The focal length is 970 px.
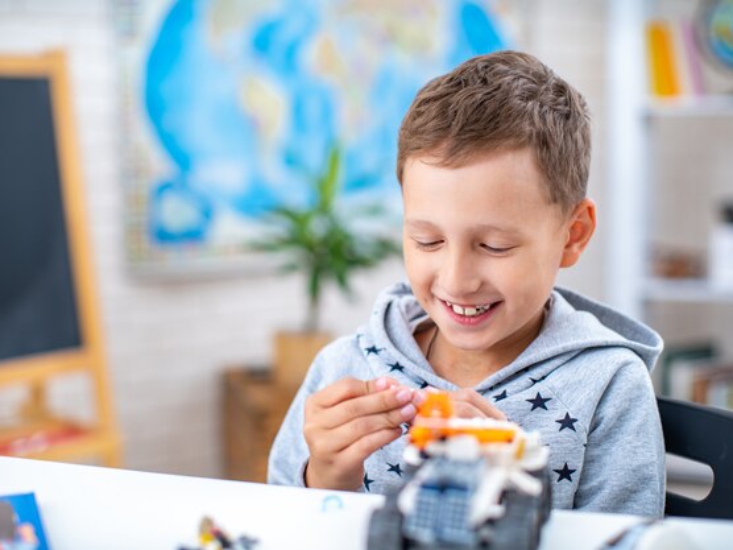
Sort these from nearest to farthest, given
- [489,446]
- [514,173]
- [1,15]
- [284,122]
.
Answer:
[489,446], [514,173], [1,15], [284,122]

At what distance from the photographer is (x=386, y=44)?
11.2 ft

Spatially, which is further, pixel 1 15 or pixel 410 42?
pixel 410 42

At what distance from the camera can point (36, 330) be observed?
2.55m

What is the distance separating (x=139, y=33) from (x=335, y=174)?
72 centimetres

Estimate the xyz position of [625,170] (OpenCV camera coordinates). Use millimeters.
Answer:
(923, -371, 3448)

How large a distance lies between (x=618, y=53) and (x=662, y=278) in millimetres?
826

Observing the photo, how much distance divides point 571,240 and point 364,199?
2.25 metres

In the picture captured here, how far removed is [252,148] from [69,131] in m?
0.72

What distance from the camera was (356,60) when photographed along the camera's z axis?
336cm

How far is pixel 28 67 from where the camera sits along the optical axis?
253cm

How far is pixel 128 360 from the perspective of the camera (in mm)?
3054

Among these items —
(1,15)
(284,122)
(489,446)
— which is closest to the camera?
(489,446)

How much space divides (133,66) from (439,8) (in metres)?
1.19

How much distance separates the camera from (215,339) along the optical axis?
3227 millimetres

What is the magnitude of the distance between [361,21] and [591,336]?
2.40 meters

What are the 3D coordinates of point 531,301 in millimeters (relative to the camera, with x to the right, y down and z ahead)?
(187, 30, 1097)

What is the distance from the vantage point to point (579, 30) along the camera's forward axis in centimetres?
387

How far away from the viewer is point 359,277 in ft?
11.4

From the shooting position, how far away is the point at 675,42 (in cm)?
338

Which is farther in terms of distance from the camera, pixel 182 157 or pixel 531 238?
pixel 182 157

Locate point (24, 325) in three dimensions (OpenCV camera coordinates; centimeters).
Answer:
(-88, 13, 253)

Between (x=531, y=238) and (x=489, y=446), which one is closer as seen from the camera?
(x=489, y=446)
